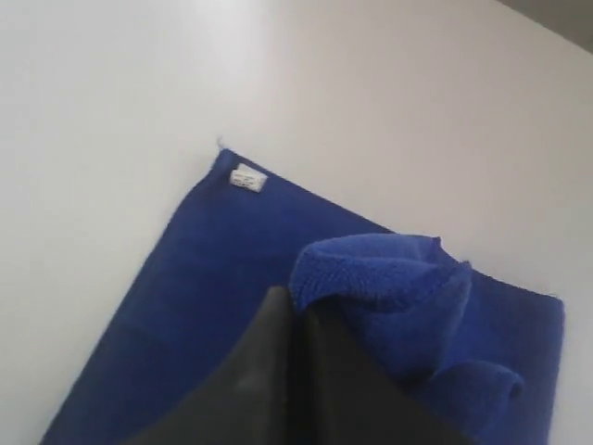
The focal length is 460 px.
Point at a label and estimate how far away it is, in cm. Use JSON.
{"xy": [247, 179], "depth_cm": 39.0}
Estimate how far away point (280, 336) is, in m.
0.091
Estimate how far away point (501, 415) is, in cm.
32.4
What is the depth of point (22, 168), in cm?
39.2
